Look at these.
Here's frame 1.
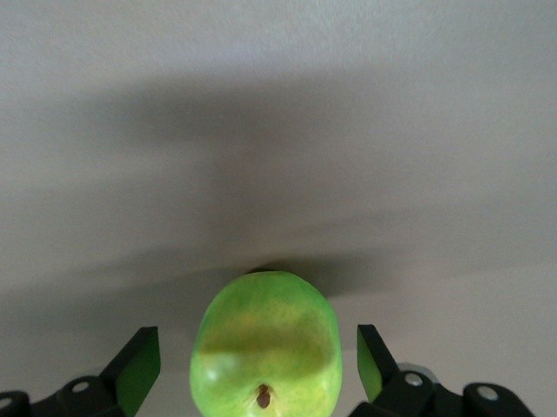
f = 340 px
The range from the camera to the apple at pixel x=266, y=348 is 15.1 centimeters.
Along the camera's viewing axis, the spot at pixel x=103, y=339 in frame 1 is 22.6 centimeters out.
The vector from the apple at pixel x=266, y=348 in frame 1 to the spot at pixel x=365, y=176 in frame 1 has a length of 9.7 centimeters.
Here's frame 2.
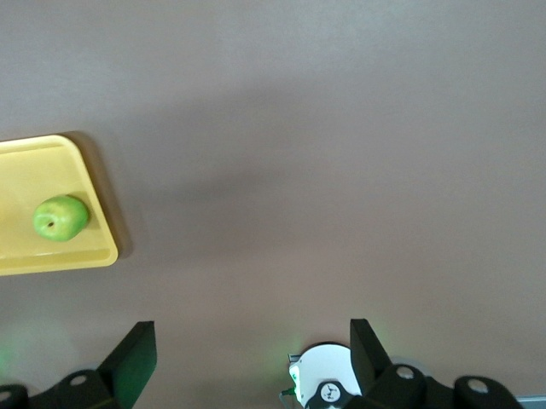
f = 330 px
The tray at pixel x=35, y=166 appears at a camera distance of 59.5 centimeters.
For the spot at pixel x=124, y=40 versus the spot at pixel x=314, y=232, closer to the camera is the spot at pixel x=124, y=40.
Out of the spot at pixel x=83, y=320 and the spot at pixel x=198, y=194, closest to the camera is the spot at pixel x=198, y=194.
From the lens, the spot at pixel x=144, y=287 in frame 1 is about 20.6 centimeters away.
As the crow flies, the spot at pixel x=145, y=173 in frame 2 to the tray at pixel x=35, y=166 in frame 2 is 20.4 centimeters.
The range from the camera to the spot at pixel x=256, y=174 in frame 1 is 17.2 centimeters.
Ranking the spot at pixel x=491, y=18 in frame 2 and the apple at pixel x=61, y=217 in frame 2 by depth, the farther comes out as the apple at pixel x=61, y=217 in frame 2.
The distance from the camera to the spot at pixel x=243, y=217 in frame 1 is 18.4 centimeters.
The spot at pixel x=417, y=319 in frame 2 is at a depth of 69.9 centimeters.
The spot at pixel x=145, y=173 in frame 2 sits 59.2 centimeters from the camera.
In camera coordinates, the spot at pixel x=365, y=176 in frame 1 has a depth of 17.2 centimeters.
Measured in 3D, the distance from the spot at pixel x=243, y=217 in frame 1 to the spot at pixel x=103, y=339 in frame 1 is 13.7 centimeters.
